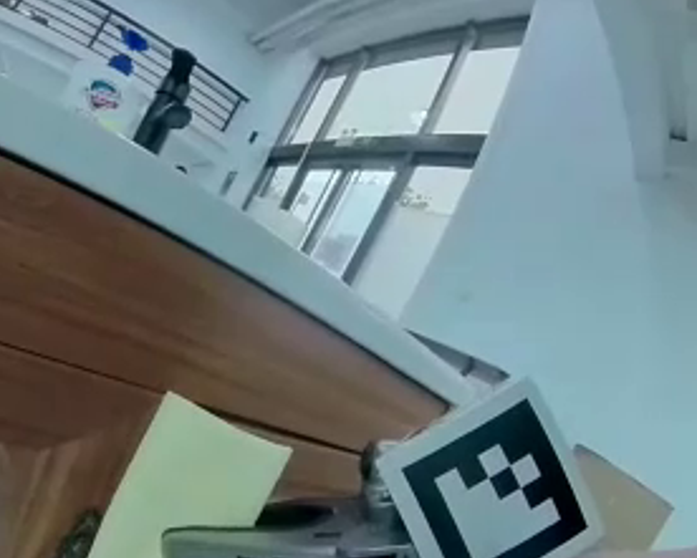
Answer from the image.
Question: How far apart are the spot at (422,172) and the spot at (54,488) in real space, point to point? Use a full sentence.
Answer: The segment joining the spot at (422,172) and the spot at (54,488) has a length of 4060 mm.

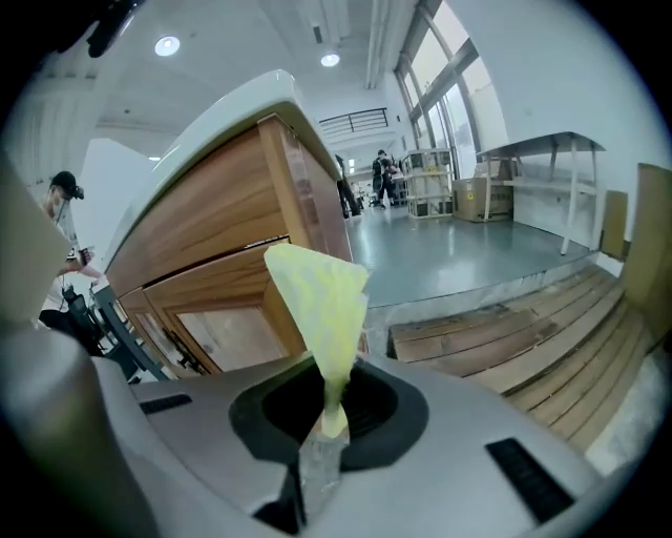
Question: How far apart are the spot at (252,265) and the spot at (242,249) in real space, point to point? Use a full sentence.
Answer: The segment joining the spot at (252,265) and the spot at (242,249) has a length of 14 mm.

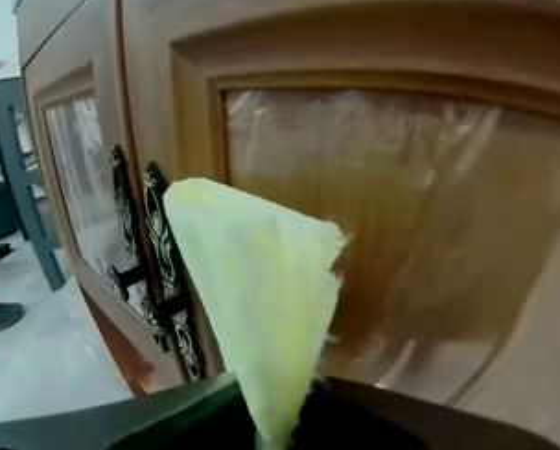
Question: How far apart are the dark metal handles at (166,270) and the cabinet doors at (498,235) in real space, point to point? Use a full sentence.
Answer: The segment joining the dark metal handles at (166,270) and the cabinet doors at (498,235) has a length of 131 mm.

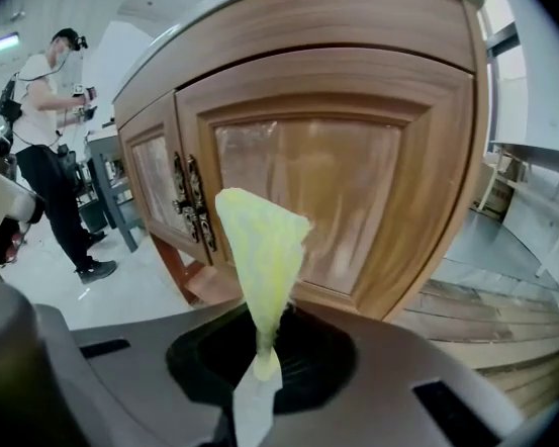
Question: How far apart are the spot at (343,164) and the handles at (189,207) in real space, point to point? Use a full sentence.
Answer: The segment joining the spot at (343,164) and the handles at (189,207) has a length of 200 mm.

